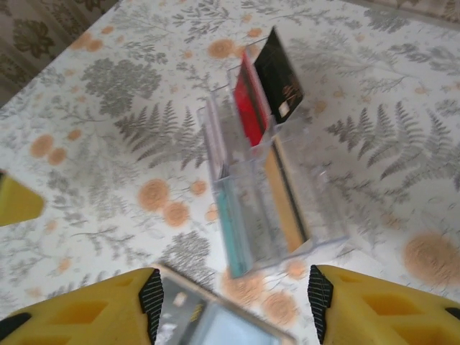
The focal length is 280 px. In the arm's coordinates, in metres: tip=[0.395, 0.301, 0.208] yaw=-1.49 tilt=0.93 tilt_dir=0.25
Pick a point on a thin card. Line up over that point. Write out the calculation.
Thin card: at (283, 90)
Where the gripper would land: (278, 301)
Offset right in the picture ≈ 0.025 m
Offset up in the picture ≈ 0.160 m
Picture right, in the arm's axes = (cos(yaw), sin(yaw)) = (cos(-1.49), sin(-1.49)) = (0.081, -0.997)
Picture up, in the arm's axes = (-sin(yaw), cos(yaw)) = (0.997, 0.081)
Move = offset right · picture right + offset up · picture up = 0.025 · (0.081, -0.997) + 0.160 · (0.997, 0.081) = (0.162, -0.012) m
Goal = tip + move = (0.395, 0.301) + (0.162, -0.012) = (0.557, 0.289) m
Distance to move = √(0.162² + (-0.012)²) = 0.162 m
Lined up already (within 0.02 m)? 0.162 ≥ 0.02, so no
